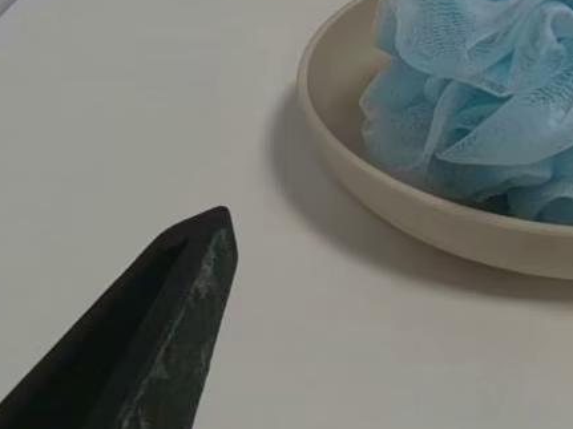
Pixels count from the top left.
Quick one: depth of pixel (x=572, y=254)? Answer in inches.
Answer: 9.3 inches
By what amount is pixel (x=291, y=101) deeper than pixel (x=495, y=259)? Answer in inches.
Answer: 4.7 inches
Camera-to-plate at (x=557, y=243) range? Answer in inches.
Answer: 9.2 inches
